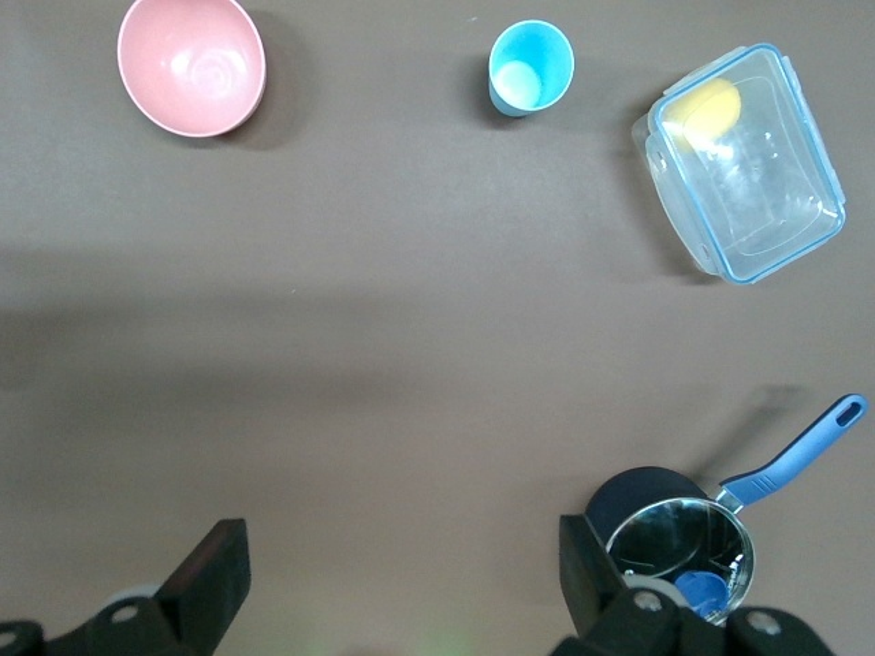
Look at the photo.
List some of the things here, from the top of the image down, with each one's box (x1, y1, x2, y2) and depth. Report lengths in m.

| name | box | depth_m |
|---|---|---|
| pink bowl | [118, 0, 267, 137] | 0.523 |
| blue cup | [489, 20, 574, 118] | 0.531 |
| clear plastic food container | [633, 44, 845, 284] | 0.517 |
| yellow object | [663, 78, 741, 150] | 0.500 |
| saucepan with blue handle | [587, 394, 868, 625] | 0.598 |

